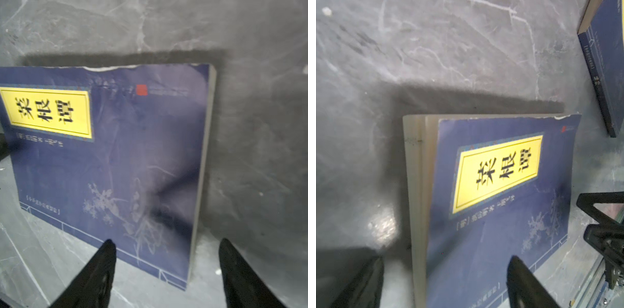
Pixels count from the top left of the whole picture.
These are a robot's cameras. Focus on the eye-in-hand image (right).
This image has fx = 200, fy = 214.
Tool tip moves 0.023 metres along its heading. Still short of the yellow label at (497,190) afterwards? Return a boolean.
true
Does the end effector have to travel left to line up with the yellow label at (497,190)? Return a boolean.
false
